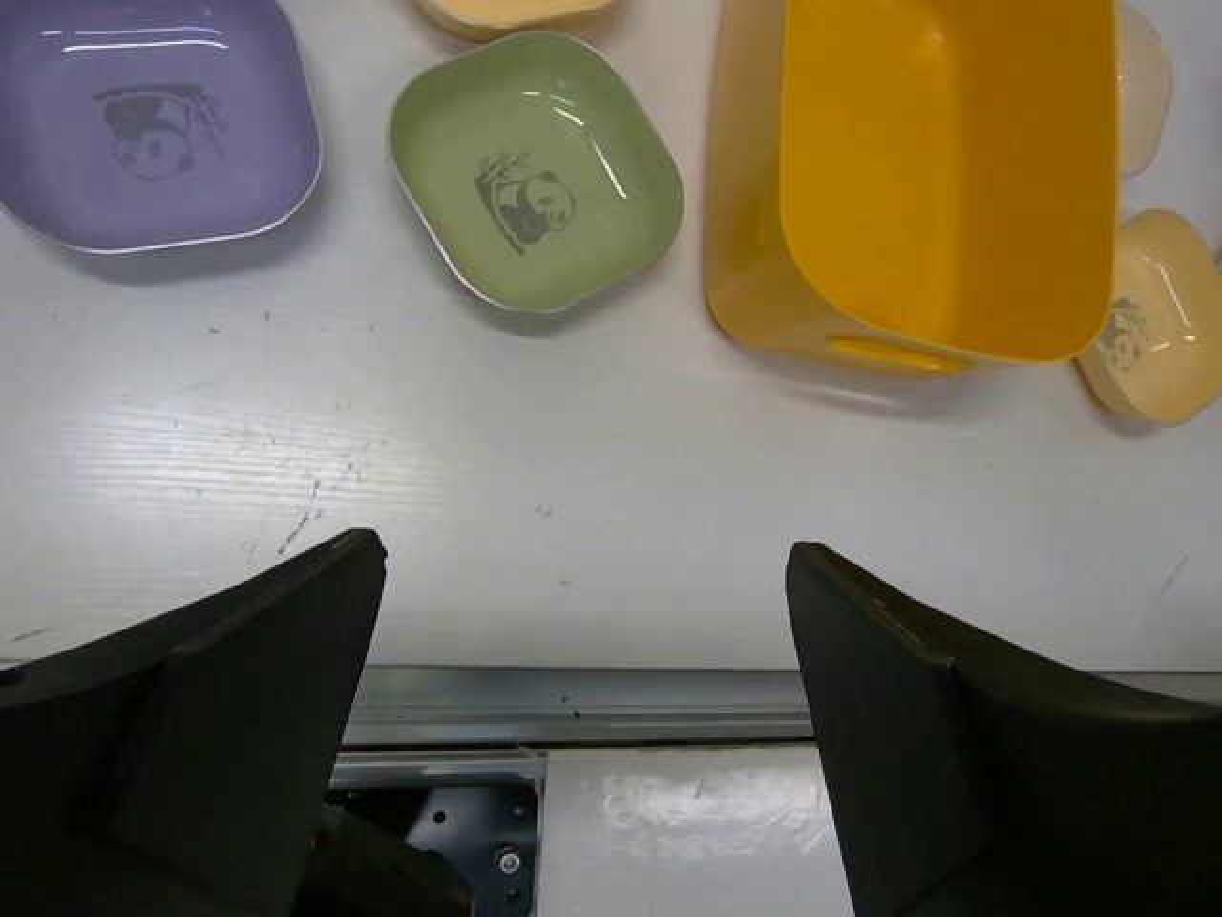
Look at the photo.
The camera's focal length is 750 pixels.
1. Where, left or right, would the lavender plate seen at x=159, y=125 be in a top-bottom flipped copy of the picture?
left
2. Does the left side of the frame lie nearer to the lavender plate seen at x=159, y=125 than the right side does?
yes
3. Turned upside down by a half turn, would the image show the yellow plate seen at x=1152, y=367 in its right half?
no
